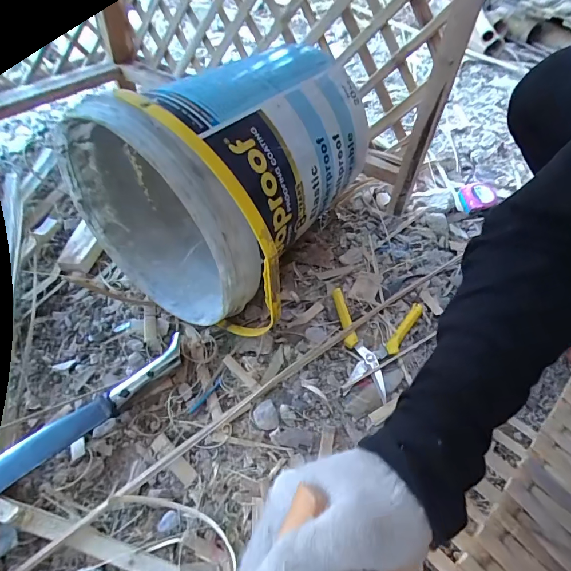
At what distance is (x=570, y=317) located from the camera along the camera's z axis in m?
0.261

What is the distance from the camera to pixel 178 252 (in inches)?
25.38

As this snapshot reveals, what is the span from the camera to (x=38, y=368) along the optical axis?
20.77 inches

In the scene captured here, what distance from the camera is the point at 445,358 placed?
0.869 feet

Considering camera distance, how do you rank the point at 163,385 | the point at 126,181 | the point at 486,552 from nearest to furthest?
the point at 486,552 < the point at 163,385 < the point at 126,181

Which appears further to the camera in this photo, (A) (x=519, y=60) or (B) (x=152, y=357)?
(A) (x=519, y=60)

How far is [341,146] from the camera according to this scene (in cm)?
55.1

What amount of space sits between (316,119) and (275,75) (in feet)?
0.283

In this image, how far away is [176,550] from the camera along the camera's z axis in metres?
0.397

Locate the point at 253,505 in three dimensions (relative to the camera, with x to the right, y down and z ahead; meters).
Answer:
(-0.035, 0.245, 0.425)

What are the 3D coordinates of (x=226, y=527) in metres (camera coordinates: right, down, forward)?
(-0.063, 0.262, 0.413)

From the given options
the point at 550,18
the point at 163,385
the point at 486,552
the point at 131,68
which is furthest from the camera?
the point at 550,18

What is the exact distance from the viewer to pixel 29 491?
43.6 cm

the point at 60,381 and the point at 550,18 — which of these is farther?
the point at 550,18

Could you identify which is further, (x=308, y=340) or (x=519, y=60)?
(x=519, y=60)

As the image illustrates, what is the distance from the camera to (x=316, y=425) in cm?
49.4

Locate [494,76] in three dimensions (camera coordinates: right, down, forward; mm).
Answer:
(678, -676, 1238)

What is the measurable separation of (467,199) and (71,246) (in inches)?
28.93

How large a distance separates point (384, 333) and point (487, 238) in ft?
0.995

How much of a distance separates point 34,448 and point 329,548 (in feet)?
1.302

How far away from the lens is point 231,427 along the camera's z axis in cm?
48.2

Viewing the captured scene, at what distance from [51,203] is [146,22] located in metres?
0.437

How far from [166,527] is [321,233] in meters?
0.501
